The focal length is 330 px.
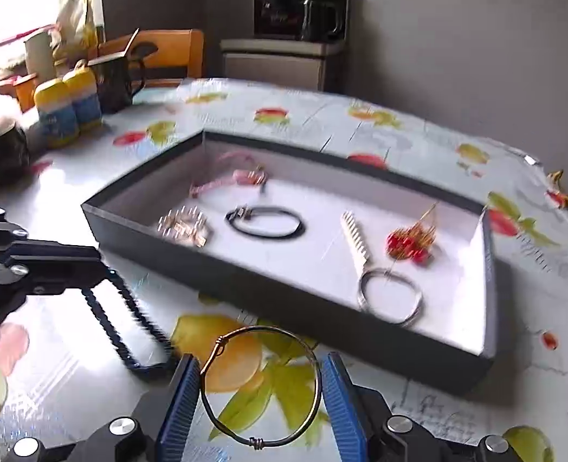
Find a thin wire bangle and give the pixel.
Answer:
[262, 387]

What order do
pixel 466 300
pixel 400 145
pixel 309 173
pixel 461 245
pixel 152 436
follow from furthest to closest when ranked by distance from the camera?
pixel 400 145, pixel 309 173, pixel 461 245, pixel 466 300, pixel 152 436

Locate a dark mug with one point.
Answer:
(116, 78)

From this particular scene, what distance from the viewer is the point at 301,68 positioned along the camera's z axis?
1.058m

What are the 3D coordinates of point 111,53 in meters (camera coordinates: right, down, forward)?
(-0.485, -0.548, 0.791)

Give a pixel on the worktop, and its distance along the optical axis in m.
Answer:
(425,154), 0.434 m

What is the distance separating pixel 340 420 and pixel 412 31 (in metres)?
1.454

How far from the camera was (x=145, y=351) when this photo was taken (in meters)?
0.174

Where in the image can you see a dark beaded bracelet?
(124,317)

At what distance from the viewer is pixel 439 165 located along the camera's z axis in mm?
410

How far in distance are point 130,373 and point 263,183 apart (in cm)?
21.8

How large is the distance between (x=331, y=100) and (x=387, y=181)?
38.6 centimetres

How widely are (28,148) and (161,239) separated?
0.421 meters

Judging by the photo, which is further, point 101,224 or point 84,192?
point 84,192

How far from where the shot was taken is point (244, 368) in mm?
171

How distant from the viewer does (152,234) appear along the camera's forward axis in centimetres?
19.8

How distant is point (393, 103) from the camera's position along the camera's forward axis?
1327 mm

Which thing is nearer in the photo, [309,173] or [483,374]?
[483,374]

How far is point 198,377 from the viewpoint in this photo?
10.7 centimetres

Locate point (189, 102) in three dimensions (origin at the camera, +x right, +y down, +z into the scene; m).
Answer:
(-0.172, -0.249, 0.586)

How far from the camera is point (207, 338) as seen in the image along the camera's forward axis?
18.5cm
